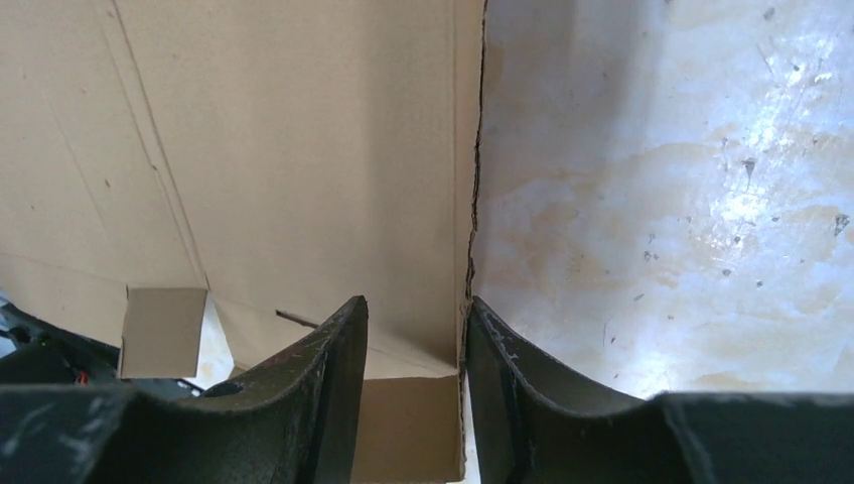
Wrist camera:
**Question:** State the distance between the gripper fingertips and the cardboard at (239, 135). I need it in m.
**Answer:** The gap is 0.130 m.

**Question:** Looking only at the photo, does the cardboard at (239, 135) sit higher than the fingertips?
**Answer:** Yes.

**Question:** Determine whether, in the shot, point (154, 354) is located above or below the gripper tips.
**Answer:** Point (154, 354) appears below the gripper tips in the shot.

